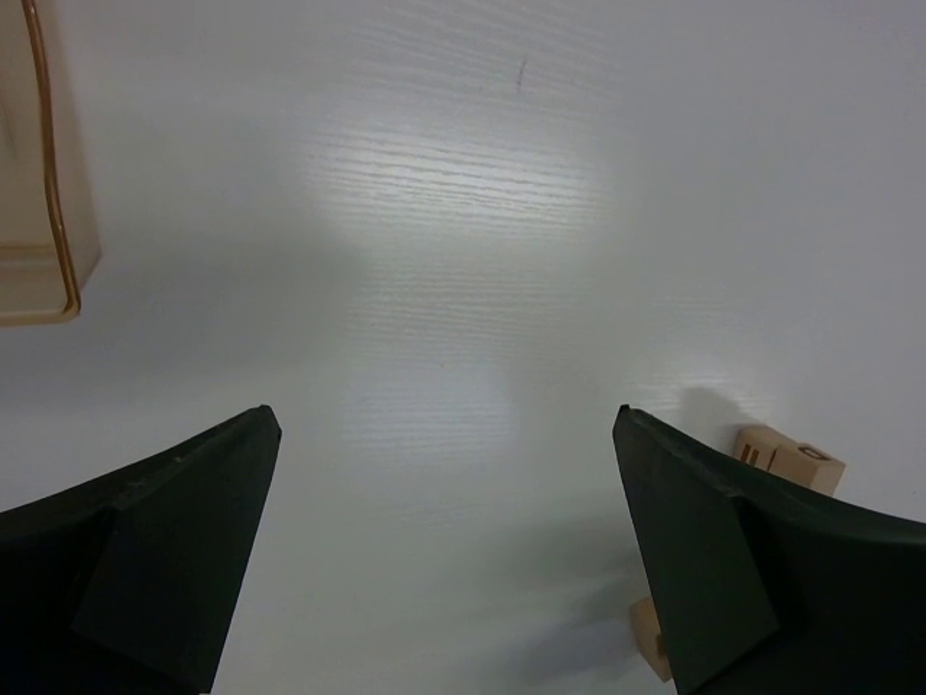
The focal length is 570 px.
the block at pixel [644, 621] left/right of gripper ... right
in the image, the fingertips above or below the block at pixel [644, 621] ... above
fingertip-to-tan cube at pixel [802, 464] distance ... 12.3 inches
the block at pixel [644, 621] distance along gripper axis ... 1.2 inches
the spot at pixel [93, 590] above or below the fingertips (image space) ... below
